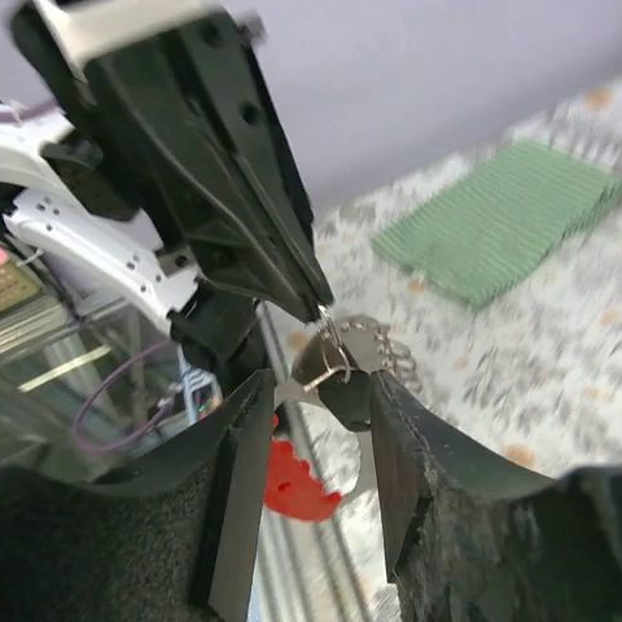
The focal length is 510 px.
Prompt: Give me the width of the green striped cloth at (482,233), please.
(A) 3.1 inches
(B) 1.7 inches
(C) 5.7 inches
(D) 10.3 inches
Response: D

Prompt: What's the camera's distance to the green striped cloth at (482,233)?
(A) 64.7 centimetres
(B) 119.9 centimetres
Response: A

